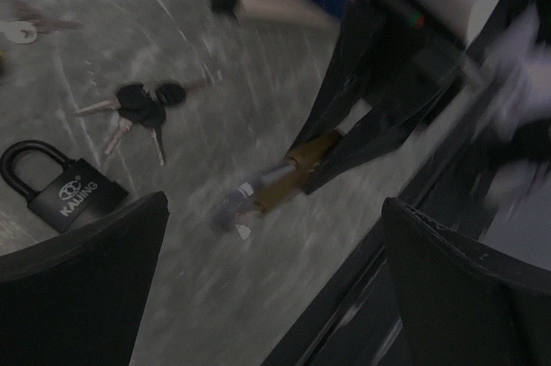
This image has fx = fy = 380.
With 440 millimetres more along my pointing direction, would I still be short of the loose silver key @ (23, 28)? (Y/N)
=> N
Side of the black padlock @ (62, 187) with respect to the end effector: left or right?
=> left
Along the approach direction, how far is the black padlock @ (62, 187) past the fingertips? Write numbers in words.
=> seventy-nine millimetres
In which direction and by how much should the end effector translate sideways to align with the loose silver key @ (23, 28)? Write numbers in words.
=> two hundred twenty-one millimetres to the left
